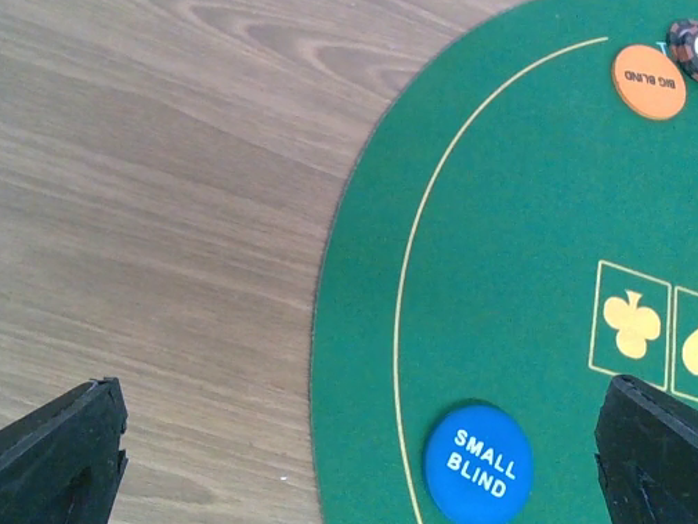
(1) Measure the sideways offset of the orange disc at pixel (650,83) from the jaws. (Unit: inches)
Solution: Right 6.9 in
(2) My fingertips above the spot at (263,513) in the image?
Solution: Yes
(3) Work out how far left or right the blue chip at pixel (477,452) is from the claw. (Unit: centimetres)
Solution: Right 5.1 cm
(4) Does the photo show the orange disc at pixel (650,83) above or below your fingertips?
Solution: Above
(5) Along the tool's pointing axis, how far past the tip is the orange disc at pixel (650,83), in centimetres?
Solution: Around 25.1 cm
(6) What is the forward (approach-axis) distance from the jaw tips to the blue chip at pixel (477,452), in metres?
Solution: Around 0.092 m
